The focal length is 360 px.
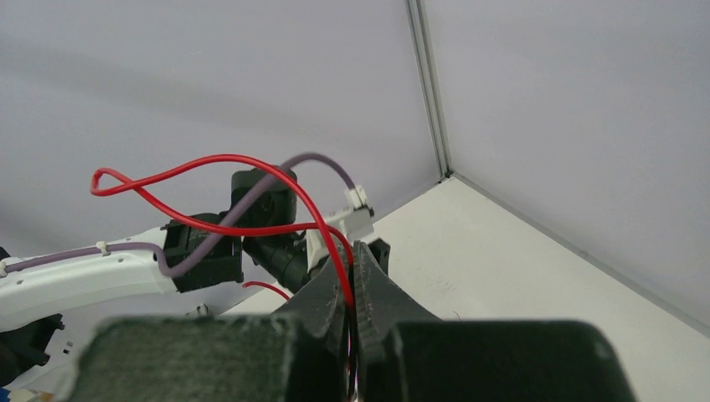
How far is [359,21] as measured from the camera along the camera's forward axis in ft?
2.369

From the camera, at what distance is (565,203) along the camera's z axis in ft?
2.207

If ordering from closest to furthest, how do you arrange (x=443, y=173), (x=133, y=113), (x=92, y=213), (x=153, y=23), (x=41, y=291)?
1. (x=41, y=291)
2. (x=153, y=23)
3. (x=133, y=113)
4. (x=92, y=213)
5. (x=443, y=173)

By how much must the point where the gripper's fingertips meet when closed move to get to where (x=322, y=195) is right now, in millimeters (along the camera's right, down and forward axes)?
(-79, -39, 732)

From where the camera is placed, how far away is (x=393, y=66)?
0.803 metres

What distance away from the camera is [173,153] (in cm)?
68.9

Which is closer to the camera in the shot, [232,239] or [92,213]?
[232,239]

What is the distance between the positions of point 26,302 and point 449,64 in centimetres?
77.6

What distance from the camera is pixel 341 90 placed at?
2.542 feet

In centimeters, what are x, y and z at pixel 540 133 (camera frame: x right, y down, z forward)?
(32.9, -12.6, 64.0)

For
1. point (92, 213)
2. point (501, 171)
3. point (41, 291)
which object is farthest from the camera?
point (501, 171)

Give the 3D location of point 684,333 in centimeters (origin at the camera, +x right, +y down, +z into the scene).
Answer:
(48.6, 19.1, 53.0)

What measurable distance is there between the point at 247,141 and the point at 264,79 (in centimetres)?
12.8

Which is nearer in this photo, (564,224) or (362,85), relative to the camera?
(564,224)

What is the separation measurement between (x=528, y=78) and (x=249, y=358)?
68.0cm

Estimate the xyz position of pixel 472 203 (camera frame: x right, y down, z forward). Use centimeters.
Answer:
(28.1, -0.1, 86.7)

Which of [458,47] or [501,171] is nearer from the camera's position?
[458,47]

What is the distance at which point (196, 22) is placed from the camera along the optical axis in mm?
604

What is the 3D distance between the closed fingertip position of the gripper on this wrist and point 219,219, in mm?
293

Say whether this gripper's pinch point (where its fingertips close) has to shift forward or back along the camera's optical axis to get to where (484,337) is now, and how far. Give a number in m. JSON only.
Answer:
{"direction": "back", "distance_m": 0.118}

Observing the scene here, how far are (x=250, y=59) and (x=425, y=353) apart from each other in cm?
72.5

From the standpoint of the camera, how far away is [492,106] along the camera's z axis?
717 millimetres

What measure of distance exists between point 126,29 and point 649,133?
2.564 ft

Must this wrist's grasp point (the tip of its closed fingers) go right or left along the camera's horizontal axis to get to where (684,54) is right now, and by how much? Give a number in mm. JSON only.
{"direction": "right", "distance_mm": 365}

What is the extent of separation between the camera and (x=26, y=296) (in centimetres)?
35.1

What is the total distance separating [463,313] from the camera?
66.1 cm

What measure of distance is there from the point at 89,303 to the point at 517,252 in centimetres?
70.0
